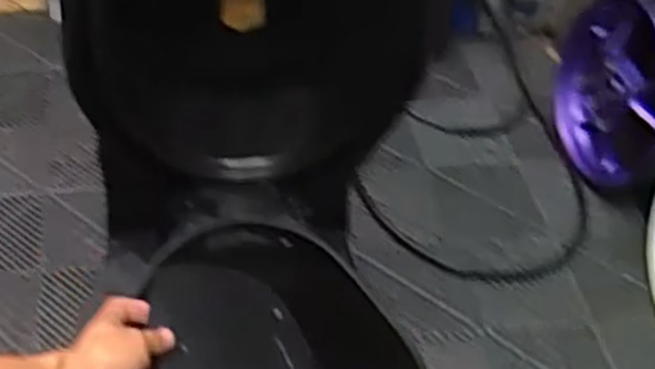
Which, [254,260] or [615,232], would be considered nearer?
[254,260]

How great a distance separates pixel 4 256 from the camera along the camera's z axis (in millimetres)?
1645

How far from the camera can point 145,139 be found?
878mm

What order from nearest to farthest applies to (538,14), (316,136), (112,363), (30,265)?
1. (112,363)
2. (316,136)
3. (30,265)
4. (538,14)

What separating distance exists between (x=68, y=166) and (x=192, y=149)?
1.008 meters

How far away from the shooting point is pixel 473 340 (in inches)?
63.37

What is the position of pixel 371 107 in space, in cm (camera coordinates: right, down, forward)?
(3.8, -7.2, 79.5)

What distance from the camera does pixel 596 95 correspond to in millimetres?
1897

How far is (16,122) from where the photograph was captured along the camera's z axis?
6.155 feet

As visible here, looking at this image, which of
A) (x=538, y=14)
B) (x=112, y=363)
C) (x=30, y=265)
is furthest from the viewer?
(x=538, y=14)

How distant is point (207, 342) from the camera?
0.778 metres

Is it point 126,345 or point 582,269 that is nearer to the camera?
point 126,345

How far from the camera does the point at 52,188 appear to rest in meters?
1.763

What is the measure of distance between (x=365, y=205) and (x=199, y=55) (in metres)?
0.982

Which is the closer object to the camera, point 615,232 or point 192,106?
point 192,106

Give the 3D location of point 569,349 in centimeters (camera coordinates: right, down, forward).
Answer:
(42.3, 29.1, 162.6)

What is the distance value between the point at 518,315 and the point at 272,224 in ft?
3.002

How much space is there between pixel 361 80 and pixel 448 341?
0.909 meters

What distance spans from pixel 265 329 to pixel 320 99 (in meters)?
0.223

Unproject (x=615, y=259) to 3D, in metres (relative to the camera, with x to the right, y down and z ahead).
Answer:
(0.543, 0.139, 1.750)

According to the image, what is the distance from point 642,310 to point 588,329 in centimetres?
10.3

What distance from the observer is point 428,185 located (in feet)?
6.155

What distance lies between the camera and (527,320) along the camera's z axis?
1.654 m
